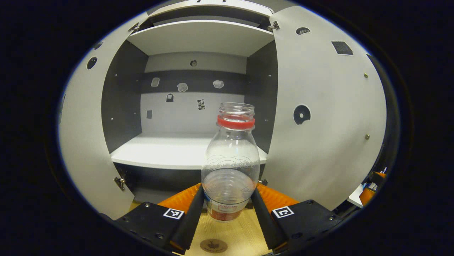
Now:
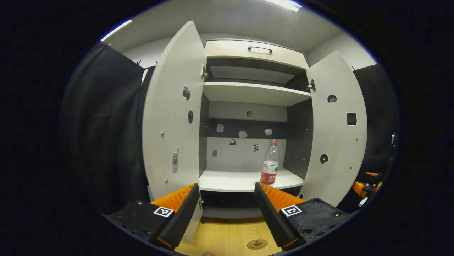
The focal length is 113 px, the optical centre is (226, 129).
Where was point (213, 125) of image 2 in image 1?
[147, 80]
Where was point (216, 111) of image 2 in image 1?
[153, 65]
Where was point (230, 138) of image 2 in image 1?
[167, 92]
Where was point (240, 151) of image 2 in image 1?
[180, 109]
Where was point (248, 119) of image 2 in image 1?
[192, 69]
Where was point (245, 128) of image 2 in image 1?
[188, 80]
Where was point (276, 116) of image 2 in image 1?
[230, 67]
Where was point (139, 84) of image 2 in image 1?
out of view
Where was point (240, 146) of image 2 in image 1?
[180, 102]
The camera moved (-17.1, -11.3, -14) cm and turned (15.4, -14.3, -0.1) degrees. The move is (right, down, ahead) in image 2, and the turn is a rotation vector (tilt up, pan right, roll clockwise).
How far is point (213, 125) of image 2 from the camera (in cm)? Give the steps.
In image 1: (147, 80)
Lens distortion: too large to triangulate
Estimated depth ≈ 67.1 cm
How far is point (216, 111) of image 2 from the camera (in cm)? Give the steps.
In image 1: (153, 65)
Lens distortion: too large to triangulate
Estimated depth ≈ 67.3 cm
